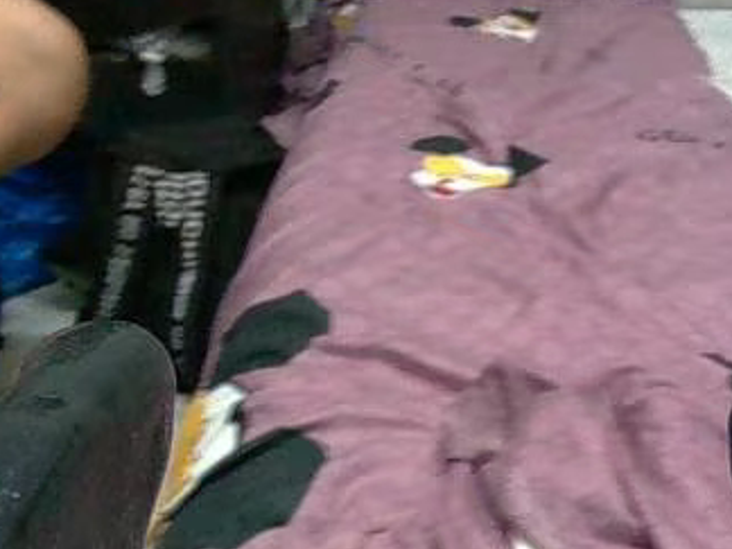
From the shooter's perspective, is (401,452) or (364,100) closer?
(401,452)

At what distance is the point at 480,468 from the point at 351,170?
448 millimetres

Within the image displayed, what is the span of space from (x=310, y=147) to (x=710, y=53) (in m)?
0.620

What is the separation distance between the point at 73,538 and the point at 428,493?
13.74 inches

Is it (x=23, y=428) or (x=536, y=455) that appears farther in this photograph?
(x=536, y=455)

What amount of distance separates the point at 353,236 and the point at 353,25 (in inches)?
25.43

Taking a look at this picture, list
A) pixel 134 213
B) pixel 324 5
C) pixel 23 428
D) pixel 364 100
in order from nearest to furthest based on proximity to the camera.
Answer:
1. pixel 23 428
2. pixel 364 100
3. pixel 134 213
4. pixel 324 5

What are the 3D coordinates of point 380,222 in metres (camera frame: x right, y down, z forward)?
(0.012, -0.039, 0.713)

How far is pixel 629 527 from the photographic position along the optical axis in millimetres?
343

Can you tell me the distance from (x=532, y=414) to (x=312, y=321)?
21.2cm

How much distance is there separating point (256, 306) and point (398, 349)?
0.131 meters

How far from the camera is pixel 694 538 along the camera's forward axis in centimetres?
33.8

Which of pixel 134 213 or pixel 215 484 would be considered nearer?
pixel 215 484

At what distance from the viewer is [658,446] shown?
0.391m

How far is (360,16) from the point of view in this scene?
1280 mm

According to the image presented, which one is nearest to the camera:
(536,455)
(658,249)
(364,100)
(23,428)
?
(23,428)

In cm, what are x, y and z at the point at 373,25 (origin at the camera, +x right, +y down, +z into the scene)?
(1.1, -31.8, 119.9)

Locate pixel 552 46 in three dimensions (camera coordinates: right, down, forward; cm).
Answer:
(22.5, -27.5, 111.7)

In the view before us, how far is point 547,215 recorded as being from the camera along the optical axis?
0.718 metres

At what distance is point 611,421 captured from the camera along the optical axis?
0.425 m

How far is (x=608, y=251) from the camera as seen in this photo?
657 mm

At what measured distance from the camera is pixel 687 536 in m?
0.338

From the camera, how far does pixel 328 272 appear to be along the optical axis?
641 mm
